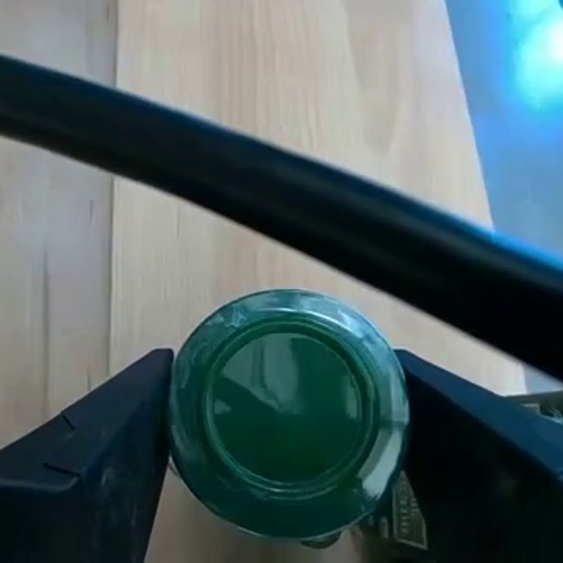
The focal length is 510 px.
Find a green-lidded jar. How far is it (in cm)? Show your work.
Pixel: (288, 410)
Edge pixels: (264, 535), (312, 293)
Apparent size = √((312 - 264)² + (535 - 293)²) = 247 px
True size ≈ 4.3 cm
Distance = focal length × true size / apparent size = 510 × 4.3 / 247 = 8.9 cm
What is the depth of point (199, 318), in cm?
20.6
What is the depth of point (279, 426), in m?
0.09
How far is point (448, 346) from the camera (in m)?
0.24
